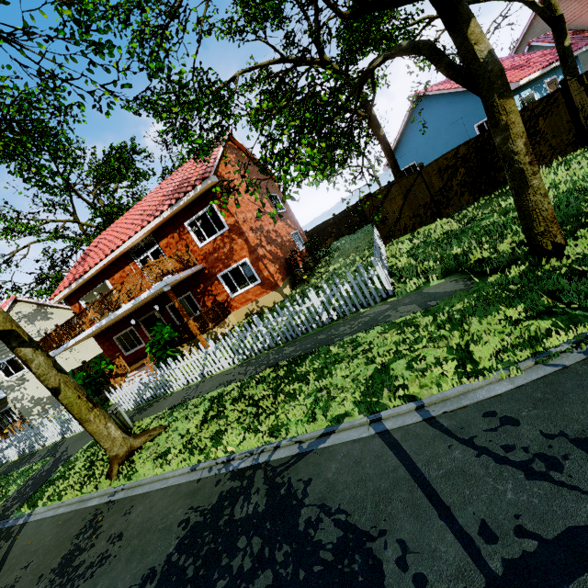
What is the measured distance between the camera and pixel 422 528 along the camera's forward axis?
266 cm

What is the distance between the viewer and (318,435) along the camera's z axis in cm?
457

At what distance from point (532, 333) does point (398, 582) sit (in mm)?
3567

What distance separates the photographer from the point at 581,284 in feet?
14.4

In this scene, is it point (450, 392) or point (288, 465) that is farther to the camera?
point (288, 465)

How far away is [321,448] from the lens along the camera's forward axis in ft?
14.2

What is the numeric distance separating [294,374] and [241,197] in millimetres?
11626

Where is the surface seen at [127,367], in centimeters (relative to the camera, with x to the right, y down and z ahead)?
(-925, 410, 1631)

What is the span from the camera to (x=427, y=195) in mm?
13148

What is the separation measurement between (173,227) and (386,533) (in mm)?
15142

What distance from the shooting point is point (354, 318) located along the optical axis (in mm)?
7969

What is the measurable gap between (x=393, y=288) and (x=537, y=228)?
3.45 metres

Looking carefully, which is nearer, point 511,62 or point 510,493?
point 510,493

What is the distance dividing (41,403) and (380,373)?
2718 centimetres

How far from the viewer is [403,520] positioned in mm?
2811

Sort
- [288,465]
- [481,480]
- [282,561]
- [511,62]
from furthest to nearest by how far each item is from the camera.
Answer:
[511,62] → [288,465] → [282,561] → [481,480]

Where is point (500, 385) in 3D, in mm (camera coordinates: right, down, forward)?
(2565, 1137, 3656)

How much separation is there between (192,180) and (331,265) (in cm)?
843

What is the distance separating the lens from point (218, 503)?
173 inches

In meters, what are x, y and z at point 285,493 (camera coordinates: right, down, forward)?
(-0.12, 2.64, 3.88)

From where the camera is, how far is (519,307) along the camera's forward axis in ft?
15.1

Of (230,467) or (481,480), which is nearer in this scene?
(481,480)

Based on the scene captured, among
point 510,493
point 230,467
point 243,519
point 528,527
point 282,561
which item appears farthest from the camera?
point 230,467
